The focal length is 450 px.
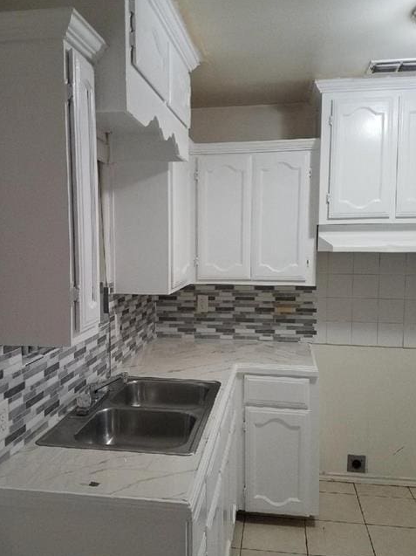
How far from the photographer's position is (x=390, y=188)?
7.96ft

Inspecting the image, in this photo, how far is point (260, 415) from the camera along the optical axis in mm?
2382

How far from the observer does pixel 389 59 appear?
216 cm

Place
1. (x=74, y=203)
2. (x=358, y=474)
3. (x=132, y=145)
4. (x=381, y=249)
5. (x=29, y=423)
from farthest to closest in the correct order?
(x=358, y=474)
(x=381, y=249)
(x=132, y=145)
(x=29, y=423)
(x=74, y=203)

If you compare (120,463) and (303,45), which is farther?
(303,45)

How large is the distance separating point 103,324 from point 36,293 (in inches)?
39.1

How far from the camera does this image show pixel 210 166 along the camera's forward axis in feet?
8.62

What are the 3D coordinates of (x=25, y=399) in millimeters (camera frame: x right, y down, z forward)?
(-609, 405, 1489)

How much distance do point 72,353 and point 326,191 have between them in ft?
5.22

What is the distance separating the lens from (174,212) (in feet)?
6.99

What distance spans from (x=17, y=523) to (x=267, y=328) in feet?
6.38

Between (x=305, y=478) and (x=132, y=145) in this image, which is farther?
(x=305, y=478)

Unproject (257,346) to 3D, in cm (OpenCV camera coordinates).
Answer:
(31, 43, 282)

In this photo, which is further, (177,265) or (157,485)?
(177,265)

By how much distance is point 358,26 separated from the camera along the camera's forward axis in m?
1.81

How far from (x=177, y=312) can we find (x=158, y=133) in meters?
1.50

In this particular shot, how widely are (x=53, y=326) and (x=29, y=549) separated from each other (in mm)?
655

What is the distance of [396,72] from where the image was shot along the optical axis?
2314 mm

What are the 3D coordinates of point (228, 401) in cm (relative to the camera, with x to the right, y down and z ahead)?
(10, 56, 204)

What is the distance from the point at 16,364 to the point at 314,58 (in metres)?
1.90

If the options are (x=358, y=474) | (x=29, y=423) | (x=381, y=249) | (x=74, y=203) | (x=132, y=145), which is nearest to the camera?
(x=74, y=203)

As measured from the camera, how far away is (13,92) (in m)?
1.15

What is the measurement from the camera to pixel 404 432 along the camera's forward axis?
2.85 meters
